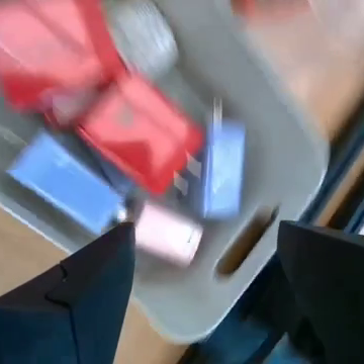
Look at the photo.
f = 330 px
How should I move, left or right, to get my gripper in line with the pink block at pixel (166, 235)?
left
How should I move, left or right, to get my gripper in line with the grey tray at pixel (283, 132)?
right
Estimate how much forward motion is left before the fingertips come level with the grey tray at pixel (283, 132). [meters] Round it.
0.10 m
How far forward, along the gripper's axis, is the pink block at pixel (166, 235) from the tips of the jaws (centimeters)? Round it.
8 cm
